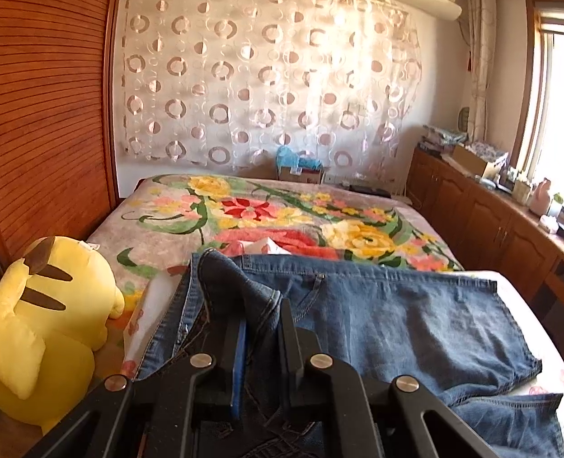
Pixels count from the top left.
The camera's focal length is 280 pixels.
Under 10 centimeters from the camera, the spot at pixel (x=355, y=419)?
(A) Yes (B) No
A

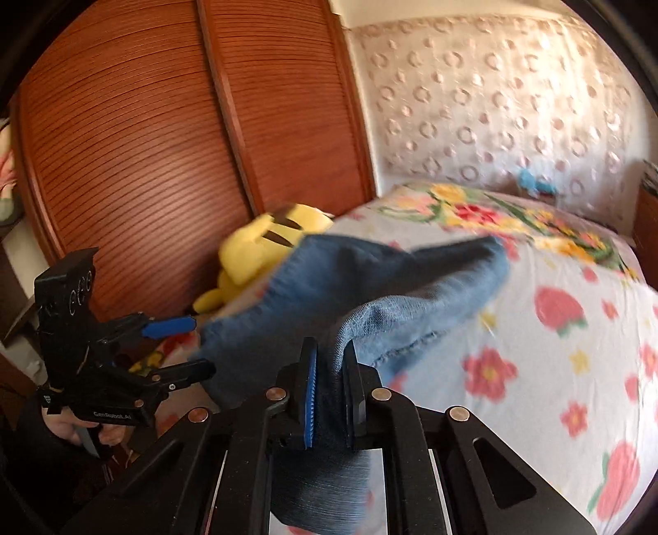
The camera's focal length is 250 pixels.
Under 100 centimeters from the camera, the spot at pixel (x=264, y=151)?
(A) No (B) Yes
B

